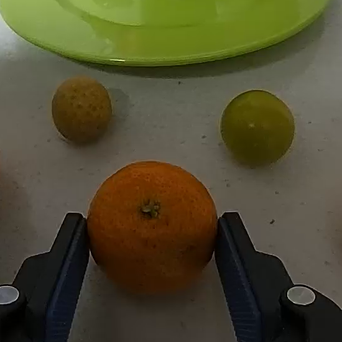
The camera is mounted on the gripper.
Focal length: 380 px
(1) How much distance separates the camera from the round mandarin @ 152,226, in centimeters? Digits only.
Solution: 10.4
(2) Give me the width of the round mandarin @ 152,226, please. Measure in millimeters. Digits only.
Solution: 38
